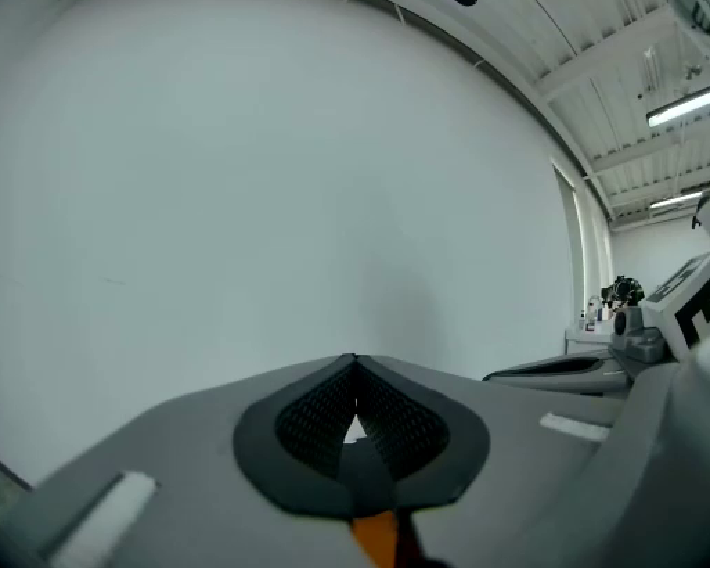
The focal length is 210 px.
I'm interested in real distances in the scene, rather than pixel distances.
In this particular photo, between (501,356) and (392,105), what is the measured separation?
108.2 cm

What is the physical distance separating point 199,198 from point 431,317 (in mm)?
695

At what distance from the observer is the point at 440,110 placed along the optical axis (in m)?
0.70

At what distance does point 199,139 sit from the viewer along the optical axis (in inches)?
14.98

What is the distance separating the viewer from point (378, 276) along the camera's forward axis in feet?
1.82

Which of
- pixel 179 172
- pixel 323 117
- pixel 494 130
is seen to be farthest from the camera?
pixel 494 130

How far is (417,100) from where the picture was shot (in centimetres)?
65.3

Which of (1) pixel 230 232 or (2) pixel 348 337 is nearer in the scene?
(1) pixel 230 232

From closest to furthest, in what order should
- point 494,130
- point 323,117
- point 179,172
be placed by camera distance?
point 179,172, point 323,117, point 494,130

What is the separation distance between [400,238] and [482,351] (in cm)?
52.8

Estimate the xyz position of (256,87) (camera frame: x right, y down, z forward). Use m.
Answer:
(-0.297, -0.568, 0.426)

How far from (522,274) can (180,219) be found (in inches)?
50.30

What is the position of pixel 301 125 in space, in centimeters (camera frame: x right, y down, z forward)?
(-15.6, -44.3, 48.0)

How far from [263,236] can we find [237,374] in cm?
31.9

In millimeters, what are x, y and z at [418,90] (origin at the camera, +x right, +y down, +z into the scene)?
(280, -832, 661)

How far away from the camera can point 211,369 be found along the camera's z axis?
400 millimetres

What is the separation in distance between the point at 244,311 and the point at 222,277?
3.45 inches

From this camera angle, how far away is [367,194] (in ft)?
1.81

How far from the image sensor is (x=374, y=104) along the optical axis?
57.3cm

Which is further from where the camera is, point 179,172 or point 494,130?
point 494,130

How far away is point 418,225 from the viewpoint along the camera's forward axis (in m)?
0.61

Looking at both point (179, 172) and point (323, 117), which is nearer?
point (179, 172)

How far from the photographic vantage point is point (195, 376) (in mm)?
386
